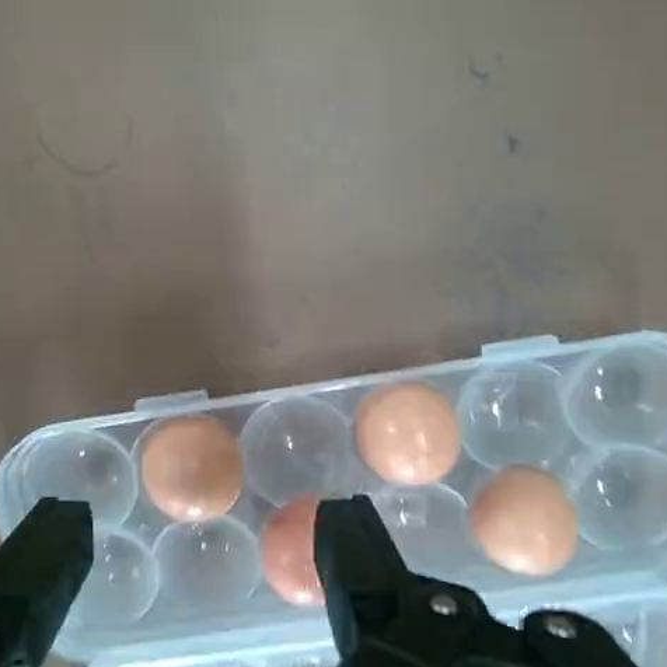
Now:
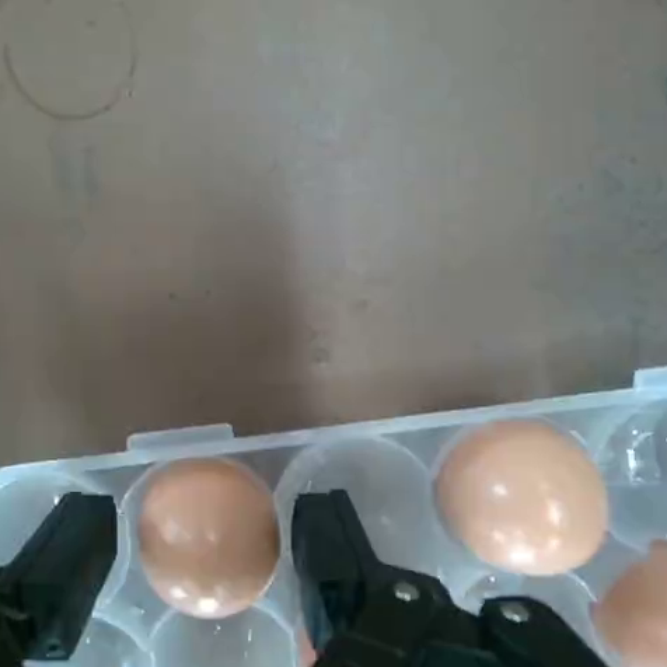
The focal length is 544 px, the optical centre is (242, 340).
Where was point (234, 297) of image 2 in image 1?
[209, 300]
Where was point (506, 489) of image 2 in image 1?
[394, 428]
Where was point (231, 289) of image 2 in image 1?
[207, 294]
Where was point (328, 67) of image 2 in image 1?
[272, 134]
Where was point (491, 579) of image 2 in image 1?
[400, 500]
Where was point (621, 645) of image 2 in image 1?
[479, 534]
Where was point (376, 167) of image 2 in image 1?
[308, 204]
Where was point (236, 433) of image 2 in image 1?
[210, 396]
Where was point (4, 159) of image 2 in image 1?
[38, 202]
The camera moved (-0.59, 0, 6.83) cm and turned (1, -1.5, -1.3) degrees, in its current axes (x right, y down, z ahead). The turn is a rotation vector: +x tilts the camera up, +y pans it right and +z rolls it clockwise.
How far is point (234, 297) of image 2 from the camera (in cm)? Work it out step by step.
In image 1: (209, 300)
Lens distortion: small
With the camera's turn undone = (209, 300) rotated by (-1, 1.5, 1.3) degrees = (224, 309)
Parallax in y = 309 − 297 = 12 px
Pixels from centre = 309 − 340 = -31 px
Depth = (focal length × move down − pixels from centre × move ahead) / parallax = (544 × 0 − (-31) × 6.83) / 12 = (0 − (-211.73)) / 12 = 211.73 / 12 = 17.6 cm
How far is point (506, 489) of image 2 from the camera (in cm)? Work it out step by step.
In image 1: (394, 428)
Lens distortion: small
With the camera's turn undone = (394, 428) rotated by (-1, 1.5, 1.3) degrees = (408, 442)
Parallax in x = 408 − 506 = -98 px
Pixels from centre = 408 − 242 = 166 px
Depth = (focal length × move right − pixels from centre × move ahead) / parallax = (544 × (-0.59) − 166 × 6.83) / (-98) = (-320.96 − 1133.78) / (-98) = -1454.74 / (-98) = 14.8 cm
